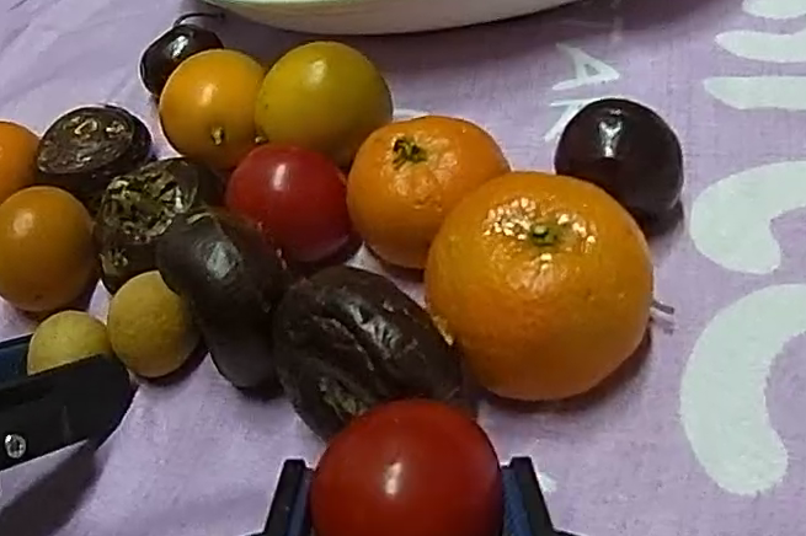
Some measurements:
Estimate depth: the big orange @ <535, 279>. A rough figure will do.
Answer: About 14 cm.
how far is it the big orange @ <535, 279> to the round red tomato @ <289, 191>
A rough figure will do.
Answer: Approximately 7 cm.
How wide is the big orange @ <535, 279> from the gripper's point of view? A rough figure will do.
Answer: Just about 4 cm.
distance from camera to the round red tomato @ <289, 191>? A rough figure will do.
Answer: Close to 18 cm.
